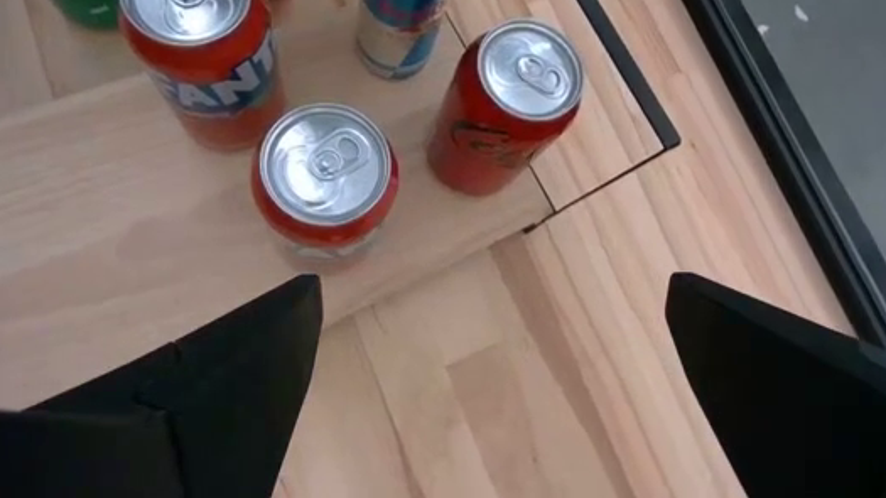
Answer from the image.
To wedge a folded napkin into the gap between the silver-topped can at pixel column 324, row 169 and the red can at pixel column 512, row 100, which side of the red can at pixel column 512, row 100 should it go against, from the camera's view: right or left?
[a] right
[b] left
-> b
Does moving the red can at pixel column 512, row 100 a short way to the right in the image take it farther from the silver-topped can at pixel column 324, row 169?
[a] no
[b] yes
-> b
